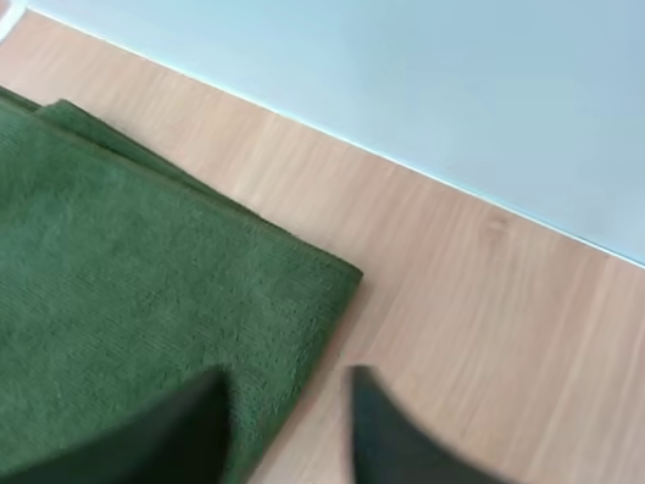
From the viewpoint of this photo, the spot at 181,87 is 27 centimetres away.
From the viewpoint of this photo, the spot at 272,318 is 21 centimetres away.
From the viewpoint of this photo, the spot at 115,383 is 22 centimetres away.
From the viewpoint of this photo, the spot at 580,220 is 20 centimetres away.
